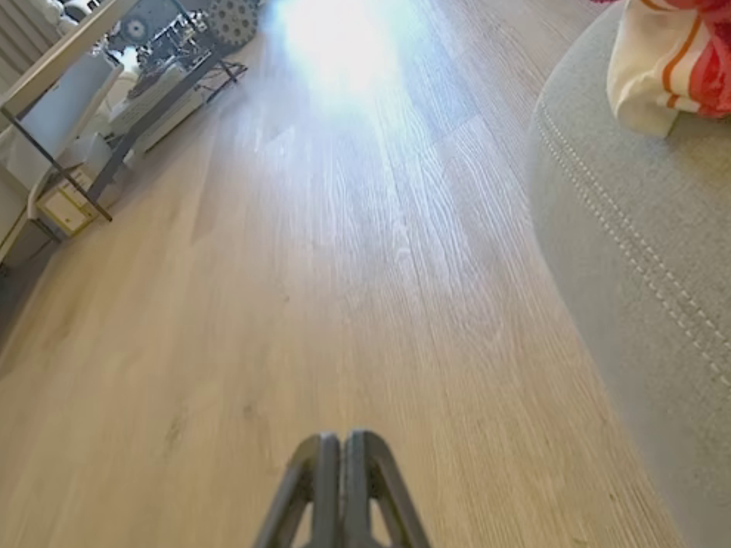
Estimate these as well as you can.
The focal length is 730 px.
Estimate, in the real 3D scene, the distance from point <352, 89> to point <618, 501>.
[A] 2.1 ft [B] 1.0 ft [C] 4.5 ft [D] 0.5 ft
C
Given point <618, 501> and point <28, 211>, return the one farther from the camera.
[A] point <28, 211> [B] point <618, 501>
A
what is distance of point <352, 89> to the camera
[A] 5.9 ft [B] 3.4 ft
A
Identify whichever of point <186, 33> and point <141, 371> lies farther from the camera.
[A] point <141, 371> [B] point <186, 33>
B
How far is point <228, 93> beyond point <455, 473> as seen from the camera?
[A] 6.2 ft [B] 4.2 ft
A
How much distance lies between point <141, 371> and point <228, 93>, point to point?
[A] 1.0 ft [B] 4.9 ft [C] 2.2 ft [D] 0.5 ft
B
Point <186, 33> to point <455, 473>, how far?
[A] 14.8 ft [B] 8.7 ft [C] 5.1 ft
B
